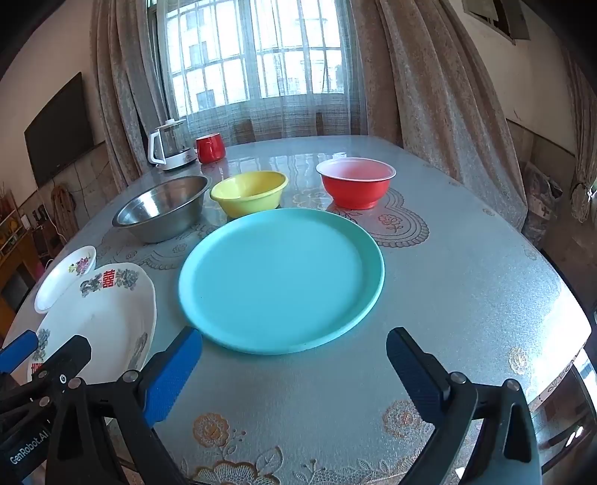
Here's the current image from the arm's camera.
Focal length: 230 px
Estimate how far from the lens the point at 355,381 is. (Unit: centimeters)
about 13.6 cm

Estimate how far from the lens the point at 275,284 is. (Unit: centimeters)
about 21.2 cm

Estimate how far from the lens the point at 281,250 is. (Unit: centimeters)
about 25.1 cm

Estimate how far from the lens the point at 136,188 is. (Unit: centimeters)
about 58.6 cm

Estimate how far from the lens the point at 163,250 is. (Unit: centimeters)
about 28.2 cm

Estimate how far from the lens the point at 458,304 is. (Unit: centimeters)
about 17.1 cm

